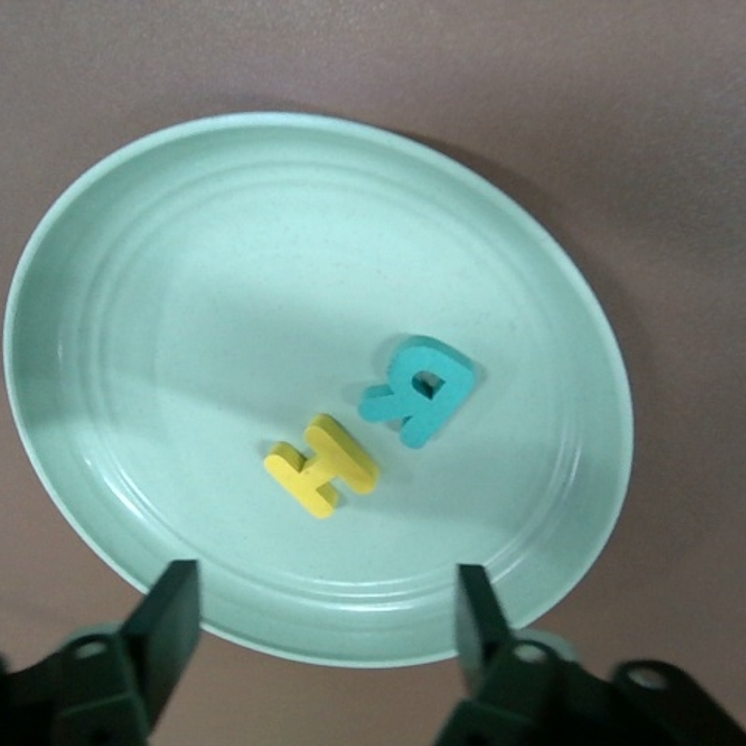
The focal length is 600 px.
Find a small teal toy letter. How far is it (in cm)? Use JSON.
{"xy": [431, 379], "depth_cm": 19.3}
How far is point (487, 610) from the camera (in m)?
0.13
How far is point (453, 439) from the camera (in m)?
0.20
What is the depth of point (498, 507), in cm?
21.1
